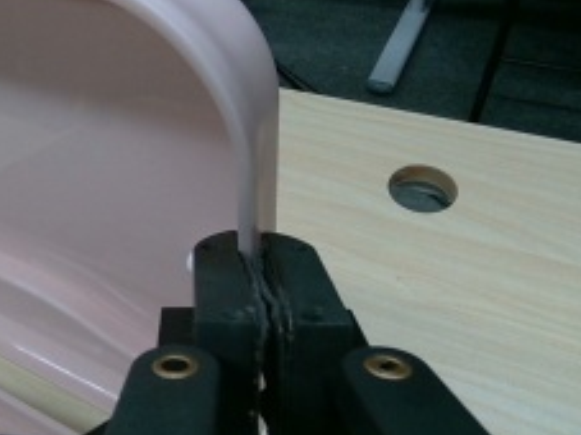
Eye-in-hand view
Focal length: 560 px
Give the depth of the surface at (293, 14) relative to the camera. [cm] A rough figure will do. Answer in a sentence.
The camera sees the surface at (293, 14) at a depth of 174cm.
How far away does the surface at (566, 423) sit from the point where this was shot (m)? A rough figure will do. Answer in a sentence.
The surface at (566, 423) sits 0.33m from the camera.
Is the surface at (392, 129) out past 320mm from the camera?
yes
